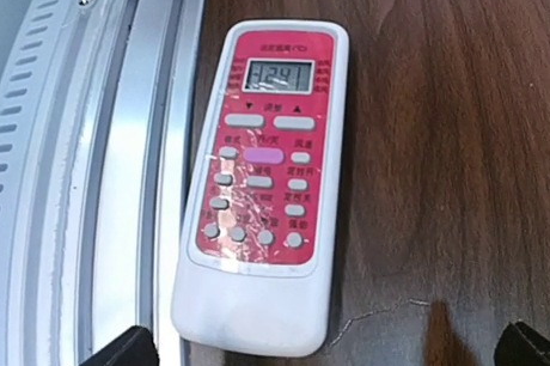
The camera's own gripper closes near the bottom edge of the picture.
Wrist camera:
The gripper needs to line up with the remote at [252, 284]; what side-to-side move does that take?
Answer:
Centering the tool tip on the remote at [252, 284] calls for a sideways translation of 2.4 cm left.
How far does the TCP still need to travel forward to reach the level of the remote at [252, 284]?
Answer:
To be level with the remote at [252, 284], the gripper must still advance 3.4 cm.
